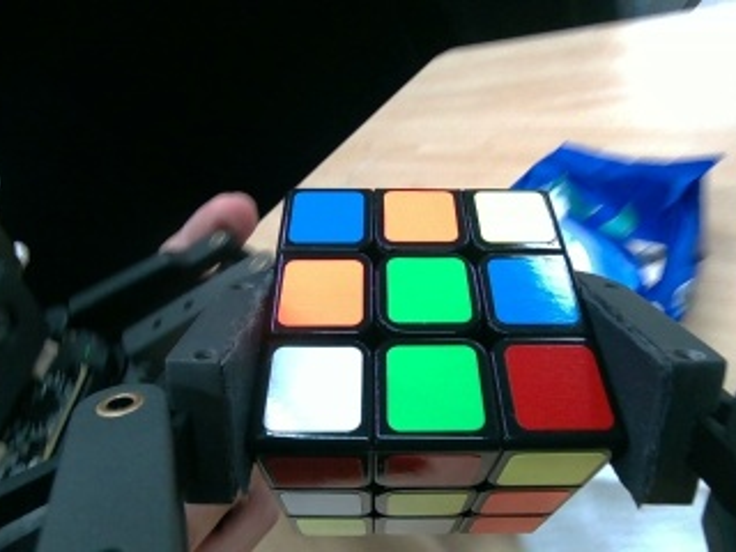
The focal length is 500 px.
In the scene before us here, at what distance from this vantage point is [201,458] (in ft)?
0.233

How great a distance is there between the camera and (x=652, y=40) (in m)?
0.409

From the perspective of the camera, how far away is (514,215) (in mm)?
115

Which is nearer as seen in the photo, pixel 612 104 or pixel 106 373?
pixel 106 373

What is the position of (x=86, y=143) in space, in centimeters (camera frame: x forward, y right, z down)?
(88.7, -49.7, -23.4)

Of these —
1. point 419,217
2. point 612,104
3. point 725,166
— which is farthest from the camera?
point 612,104

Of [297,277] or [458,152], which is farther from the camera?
[458,152]

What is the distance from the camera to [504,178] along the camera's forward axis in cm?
37.1

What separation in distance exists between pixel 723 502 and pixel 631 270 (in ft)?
0.655

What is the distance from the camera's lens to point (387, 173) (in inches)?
18.44

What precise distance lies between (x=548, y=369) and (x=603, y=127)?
32.8cm

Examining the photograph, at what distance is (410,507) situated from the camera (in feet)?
0.323

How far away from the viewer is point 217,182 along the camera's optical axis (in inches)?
41.43

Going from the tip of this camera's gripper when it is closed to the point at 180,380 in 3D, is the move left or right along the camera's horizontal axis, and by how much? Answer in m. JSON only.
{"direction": "left", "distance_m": 0.037}

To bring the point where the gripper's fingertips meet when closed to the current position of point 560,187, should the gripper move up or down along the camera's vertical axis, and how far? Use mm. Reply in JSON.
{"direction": "up", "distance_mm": 59}

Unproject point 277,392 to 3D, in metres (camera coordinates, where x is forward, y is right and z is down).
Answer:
(0.083, -0.015, 0.019)

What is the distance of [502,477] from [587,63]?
444 mm

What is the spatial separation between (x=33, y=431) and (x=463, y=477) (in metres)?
0.101

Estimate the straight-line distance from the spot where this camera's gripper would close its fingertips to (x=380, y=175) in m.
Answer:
0.371

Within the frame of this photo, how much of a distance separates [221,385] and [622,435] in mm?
62

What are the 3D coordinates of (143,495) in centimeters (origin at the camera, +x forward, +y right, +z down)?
(5.1, -2.3, 2.3)

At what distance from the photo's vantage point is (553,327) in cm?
9.1

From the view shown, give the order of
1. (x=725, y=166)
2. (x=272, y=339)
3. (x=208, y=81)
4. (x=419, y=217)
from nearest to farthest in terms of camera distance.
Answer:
1. (x=272, y=339)
2. (x=419, y=217)
3. (x=725, y=166)
4. (x=208, y=81)

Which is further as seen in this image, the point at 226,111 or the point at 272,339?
the point at 226,111

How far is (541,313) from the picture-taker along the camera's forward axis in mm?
92

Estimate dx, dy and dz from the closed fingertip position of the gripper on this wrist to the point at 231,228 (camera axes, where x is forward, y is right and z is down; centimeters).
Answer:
(5.5, -5.7, -2.4)

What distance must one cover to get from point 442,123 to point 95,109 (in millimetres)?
696
